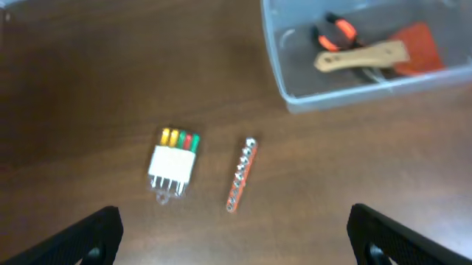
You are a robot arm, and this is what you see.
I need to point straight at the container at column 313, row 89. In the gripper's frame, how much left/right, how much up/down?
12.7 cm right, 3.7 cm down
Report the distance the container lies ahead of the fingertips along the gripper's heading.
about 31.8 cm
